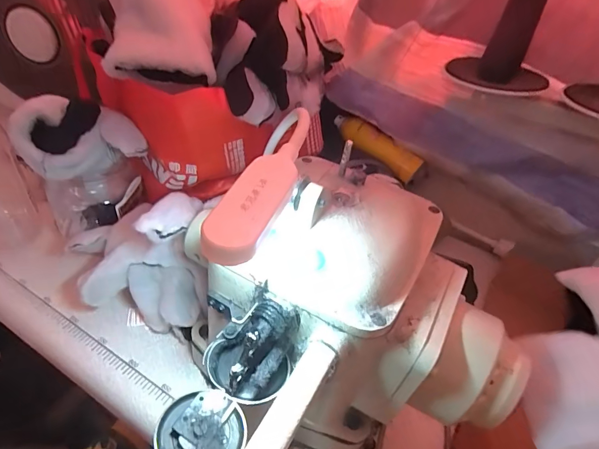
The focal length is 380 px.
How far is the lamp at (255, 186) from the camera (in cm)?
20.6
